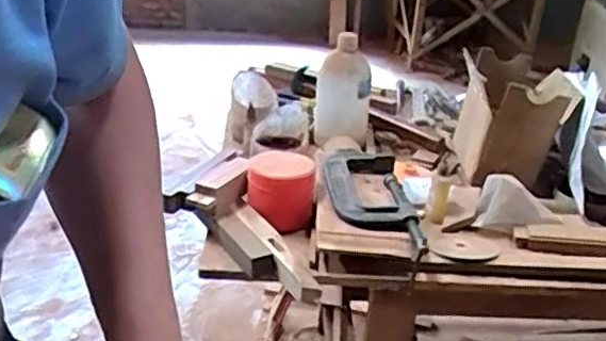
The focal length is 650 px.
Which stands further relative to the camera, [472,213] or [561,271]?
[472,213]

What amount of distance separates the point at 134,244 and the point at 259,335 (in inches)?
55.19

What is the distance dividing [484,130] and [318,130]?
29.2 centimetres

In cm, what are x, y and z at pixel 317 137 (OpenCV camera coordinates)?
(2.7, -5.8, 116.5)

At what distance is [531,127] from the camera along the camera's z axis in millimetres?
947

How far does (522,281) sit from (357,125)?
1.488ft

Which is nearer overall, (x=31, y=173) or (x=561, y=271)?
(x=31, y=173)

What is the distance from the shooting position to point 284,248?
809 mm

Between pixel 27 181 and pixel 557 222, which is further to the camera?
pixel 557 222

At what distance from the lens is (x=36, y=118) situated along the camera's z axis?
300mm

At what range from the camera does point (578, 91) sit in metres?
1.00

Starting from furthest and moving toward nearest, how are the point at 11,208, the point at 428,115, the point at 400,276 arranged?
1. the point at 428,115
2. the point at 400,276
3. the point at 11,208

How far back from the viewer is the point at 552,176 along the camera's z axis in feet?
3.52

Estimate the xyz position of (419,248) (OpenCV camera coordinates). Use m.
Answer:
(0.146, 0.098, 0.817)

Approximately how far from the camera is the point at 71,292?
6.240 ft

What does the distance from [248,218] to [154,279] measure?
477mm

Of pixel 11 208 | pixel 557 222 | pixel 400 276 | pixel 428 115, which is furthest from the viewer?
pixel 428 115

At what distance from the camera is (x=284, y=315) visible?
175.7 centimetres

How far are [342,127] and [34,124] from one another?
0.87 m

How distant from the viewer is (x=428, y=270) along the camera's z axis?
2.709 feet

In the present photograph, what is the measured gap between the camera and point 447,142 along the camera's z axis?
120.1 centimetres

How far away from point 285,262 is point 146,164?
378 mm

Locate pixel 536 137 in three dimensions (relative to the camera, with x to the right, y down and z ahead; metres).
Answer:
(0.344, -0.048, 0.958)
